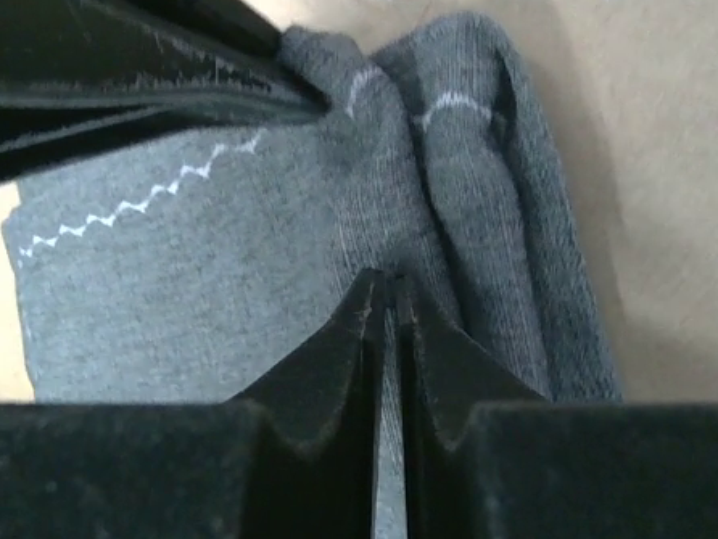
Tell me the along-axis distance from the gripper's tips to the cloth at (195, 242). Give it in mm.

Around 50 mm

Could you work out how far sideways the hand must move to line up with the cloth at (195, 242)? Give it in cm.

6.3 cm to the left

